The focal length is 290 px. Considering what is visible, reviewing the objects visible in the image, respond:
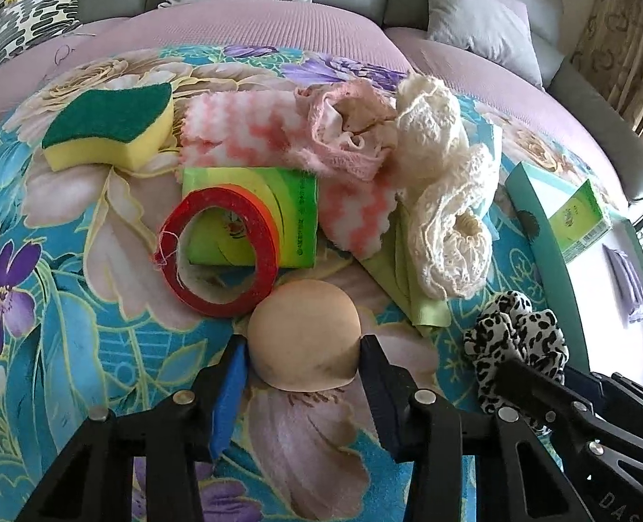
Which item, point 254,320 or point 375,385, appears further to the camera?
point 254,320

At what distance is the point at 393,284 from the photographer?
0.15 meters

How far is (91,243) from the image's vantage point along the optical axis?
0.13 m

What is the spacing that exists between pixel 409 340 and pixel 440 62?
58.5 cm

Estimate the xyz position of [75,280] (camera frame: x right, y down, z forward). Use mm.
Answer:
(-134, 10, 118)

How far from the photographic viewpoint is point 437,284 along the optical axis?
0.12 m

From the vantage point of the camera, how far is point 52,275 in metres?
0.11

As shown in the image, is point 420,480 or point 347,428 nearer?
point 420,480

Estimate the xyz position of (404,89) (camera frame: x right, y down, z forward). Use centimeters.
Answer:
(3.8, -7.6, 11.1)

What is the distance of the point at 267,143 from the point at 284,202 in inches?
1.77

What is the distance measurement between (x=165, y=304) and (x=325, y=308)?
78 mm

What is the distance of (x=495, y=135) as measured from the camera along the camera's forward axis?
0.16 meters

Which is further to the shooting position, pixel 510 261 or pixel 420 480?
pixel 510 261

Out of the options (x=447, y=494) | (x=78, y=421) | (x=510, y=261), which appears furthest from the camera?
(x=510, y=261)

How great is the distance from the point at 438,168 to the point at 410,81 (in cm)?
4.4

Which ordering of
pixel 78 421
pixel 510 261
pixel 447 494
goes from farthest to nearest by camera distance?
pixel 510 261 → pixel 78 421 → pixel 447 494

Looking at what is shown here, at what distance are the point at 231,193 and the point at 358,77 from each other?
0.887ft

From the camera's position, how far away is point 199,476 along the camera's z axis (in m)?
0.09

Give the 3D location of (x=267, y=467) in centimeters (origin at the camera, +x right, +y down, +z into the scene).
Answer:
(-2.1, 8.5, 9.7)

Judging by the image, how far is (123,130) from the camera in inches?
5.51

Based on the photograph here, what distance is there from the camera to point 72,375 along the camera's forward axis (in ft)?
0.31

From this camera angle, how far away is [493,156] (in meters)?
0.16

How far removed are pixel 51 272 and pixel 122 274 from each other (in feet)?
0.17
